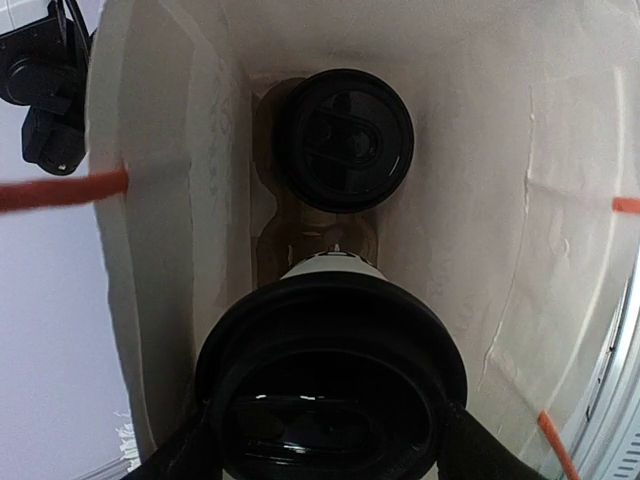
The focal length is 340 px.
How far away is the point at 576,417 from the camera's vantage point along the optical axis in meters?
0.223

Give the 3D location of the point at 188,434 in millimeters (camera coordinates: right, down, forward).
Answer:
(-34, 47, 71)

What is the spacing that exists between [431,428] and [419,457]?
12mm

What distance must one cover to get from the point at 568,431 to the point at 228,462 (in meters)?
0.316

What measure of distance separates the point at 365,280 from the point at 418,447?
0.169 feet

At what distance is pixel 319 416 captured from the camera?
81mm

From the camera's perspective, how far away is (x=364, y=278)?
0.090m

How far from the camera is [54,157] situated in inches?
8.76

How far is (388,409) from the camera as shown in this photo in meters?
0.081

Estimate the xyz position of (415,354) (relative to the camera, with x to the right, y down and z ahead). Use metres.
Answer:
(0.022, 0.027, 0.080)

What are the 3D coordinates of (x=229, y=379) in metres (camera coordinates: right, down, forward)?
(-0.024, 0.033, 0.078)

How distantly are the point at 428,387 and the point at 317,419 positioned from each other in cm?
3.0

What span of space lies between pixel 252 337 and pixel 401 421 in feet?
0.150

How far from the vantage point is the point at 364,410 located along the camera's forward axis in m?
0.080

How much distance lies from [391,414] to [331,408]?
0.053 ft

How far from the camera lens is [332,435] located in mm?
84

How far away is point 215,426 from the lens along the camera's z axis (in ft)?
0.255

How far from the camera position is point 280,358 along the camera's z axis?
8.0 centimetres
